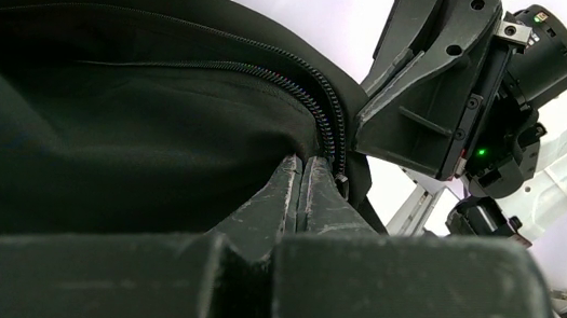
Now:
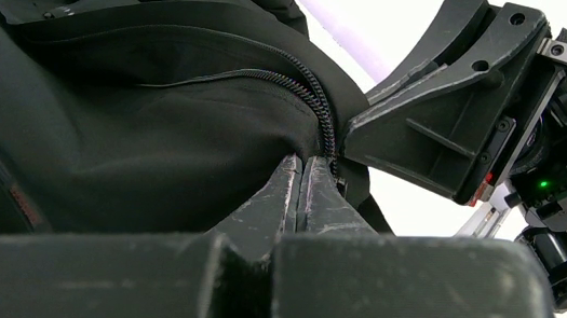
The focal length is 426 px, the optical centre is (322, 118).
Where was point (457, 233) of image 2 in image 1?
[395, 215]
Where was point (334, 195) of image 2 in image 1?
on the gripper
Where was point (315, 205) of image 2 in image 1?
on the gripper
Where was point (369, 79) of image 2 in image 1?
hidden
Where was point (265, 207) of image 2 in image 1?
on the gripper
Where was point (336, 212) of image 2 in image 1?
on the gripper
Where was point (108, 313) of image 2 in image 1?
on the gripper
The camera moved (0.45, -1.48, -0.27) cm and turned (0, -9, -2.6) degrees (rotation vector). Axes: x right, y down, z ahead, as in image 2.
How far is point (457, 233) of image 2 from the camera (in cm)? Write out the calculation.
In image 1: (395, 215)
Lens distortion: small
Corrected for the turn = (395, 215) rotated by (0, 9, 2.6) degrees = (462, 224)
Shift in y = 224 − 233 = -9 px, too small to triangulate
Depth ≈ 61.9 cm
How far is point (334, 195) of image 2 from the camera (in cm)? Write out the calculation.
In image 1: it moves with the camera, so can't triangulate
Depth ≈ 10.4 cm
